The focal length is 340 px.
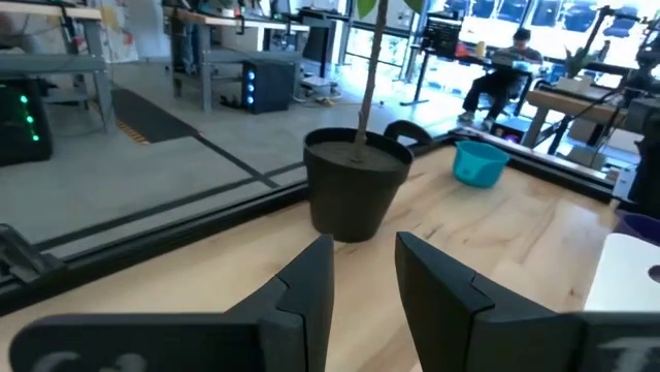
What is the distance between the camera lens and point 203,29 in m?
3.064

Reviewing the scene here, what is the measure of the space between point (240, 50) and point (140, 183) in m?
2.099

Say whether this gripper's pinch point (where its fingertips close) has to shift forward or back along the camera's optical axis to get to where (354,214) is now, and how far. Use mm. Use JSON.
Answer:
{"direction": "forward", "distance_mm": 245}

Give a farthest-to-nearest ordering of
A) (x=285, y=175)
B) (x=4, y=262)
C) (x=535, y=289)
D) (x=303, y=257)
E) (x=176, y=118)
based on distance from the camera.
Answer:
(x=176, y=118) → (x=285, y=175) → (x=535, y=289) → (x=4, y=262) → (x=303, y=257)

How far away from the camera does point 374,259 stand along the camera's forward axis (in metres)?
0.357

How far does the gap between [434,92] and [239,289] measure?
482.0 cm

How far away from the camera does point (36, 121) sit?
2.068 meters

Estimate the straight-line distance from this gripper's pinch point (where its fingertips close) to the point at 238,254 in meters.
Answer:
0.250

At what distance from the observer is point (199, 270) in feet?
1.006

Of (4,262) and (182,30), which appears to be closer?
(4,262)

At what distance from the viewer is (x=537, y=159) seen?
0.693m

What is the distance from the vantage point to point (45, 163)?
2.035 meters

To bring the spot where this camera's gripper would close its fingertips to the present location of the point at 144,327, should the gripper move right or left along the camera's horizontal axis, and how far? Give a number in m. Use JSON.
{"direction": "left", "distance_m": 0.030}

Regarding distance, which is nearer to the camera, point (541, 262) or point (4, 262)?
point (4, 262)

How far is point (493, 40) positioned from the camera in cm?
397.6

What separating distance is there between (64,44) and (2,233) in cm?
325.7

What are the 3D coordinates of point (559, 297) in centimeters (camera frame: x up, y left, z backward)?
(-11.2, -23.7, -34.6)

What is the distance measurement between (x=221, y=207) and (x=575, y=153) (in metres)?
2.967

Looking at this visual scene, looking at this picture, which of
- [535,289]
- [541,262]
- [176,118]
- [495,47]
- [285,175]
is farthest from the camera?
[495,47]

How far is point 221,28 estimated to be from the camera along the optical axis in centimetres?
347.2

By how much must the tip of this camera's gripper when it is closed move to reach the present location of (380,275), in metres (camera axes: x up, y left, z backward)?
(-0.067, -0.037, -0.227)

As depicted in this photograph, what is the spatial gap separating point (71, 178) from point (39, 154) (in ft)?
1.417

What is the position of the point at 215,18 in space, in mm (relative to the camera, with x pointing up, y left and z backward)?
(1549, 1069, -3000)

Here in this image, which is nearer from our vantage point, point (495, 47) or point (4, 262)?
point (4, 262)

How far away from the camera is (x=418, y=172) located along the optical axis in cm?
58.2

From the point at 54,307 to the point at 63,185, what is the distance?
206.7 cm

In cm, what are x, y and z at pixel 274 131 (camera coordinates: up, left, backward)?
(54.0, 54.5, -312.5)
